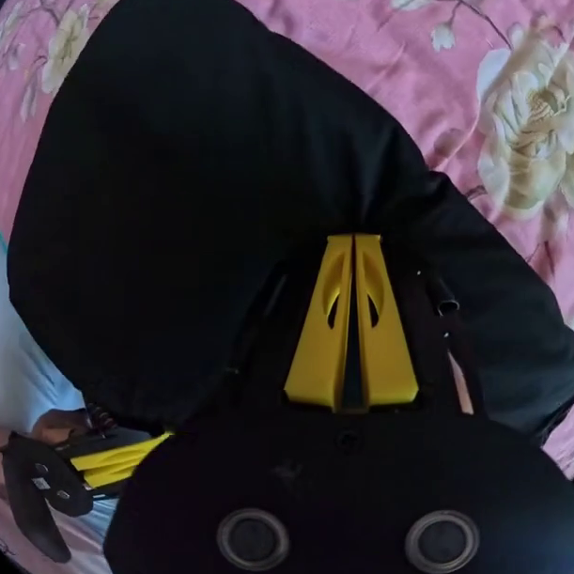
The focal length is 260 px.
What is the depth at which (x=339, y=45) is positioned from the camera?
118 millimetres

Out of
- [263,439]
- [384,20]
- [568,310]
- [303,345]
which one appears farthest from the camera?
[568,310]

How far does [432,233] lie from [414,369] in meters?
0.087

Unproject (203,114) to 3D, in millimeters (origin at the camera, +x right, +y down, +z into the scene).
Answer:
(-50, -88, 120)

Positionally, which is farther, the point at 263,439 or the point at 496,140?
the point at 496,140

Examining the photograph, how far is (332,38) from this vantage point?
117 millimetres

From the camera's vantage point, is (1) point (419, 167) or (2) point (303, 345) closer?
(2) point (303, 345)

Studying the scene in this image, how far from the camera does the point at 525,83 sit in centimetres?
9.9

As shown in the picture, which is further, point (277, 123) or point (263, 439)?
point (277, 123)

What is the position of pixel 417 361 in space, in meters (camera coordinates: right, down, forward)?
(0.034, 0.021, 0.064)

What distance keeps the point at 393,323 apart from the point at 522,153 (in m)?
0.174

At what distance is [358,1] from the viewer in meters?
0.105

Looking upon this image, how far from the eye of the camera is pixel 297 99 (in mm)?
113

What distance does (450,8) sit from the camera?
92 millimetres

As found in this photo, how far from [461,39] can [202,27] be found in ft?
0.588

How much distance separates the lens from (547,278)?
0.134 m

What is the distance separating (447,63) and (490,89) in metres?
0.039

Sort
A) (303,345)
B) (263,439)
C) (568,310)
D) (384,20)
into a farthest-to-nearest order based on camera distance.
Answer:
(568,310) > (384,20) > (303,345) > (263,439)

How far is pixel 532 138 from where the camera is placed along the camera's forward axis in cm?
11.3

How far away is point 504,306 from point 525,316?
0.80 inches

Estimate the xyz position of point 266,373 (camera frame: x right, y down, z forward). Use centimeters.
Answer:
(-0.6, 2.3, 7.1)

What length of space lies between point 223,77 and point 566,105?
26.4 cm

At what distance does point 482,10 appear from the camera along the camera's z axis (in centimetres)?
8.5
